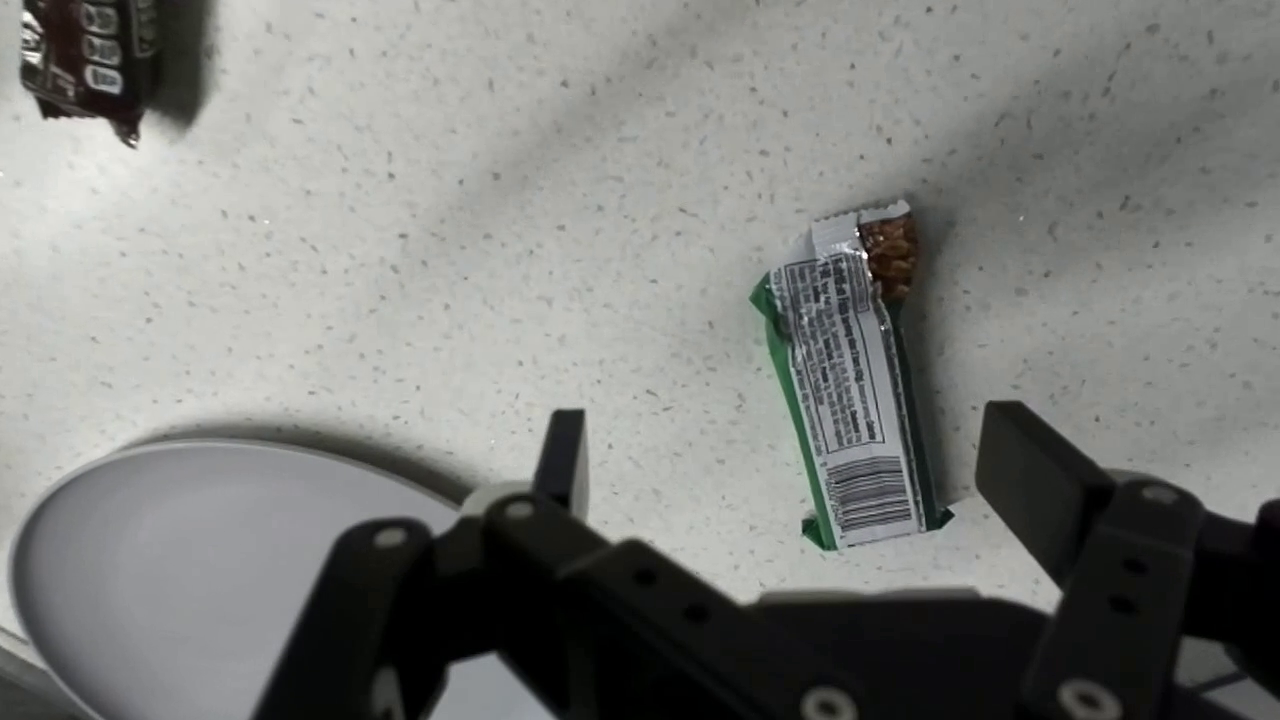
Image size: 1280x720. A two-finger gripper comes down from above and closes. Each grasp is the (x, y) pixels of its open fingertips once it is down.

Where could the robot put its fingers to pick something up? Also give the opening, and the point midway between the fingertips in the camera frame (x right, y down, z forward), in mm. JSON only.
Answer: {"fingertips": [[758, 411], [940, 372]], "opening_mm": 63, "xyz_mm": [70, 14, 253]}

